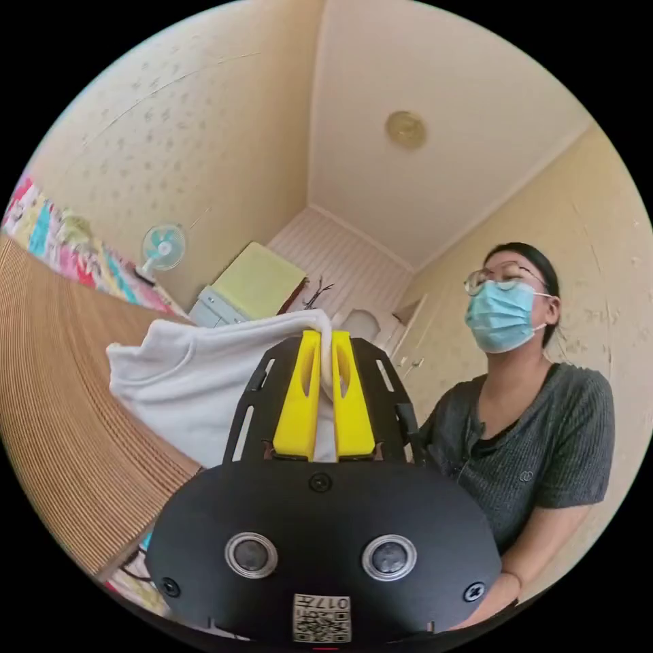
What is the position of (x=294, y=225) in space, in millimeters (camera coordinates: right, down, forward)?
(-633, -1914, 3068)

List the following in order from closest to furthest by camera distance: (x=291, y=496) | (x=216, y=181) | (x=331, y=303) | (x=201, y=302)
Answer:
(x=291, y=496), (x=216, y=181), (x=201, y=302), (x=331, y=303)

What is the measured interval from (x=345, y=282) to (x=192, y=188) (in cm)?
244.9

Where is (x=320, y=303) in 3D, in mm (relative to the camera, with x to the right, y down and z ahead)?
(-137, -445, 2866)

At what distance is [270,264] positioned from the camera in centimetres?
257.1

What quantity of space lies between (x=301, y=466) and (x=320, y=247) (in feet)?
11.040

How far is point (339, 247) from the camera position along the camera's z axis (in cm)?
311.9

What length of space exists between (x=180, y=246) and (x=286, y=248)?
6.447ft

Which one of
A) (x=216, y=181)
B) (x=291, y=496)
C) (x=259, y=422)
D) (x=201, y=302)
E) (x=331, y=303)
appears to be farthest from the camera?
(x=331, y=303)

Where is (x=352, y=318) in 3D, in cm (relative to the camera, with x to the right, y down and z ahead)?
(35.4, -22.6, 294.3)

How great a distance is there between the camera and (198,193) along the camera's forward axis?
128.1cm

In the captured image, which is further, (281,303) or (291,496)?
(281,303)

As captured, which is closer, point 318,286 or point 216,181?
point 216,181

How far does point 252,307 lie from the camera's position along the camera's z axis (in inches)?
94.17

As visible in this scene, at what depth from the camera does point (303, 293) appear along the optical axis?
9.338 ft

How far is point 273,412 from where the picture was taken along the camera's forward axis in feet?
0.236

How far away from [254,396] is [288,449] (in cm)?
2.9

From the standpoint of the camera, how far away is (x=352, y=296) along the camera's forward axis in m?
2.996

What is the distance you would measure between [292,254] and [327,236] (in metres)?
0.723

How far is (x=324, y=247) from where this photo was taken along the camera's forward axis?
3.074 m

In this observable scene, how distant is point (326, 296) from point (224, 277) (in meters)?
1.533

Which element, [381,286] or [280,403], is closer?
[280,403]

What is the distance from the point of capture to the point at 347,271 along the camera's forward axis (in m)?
3.059
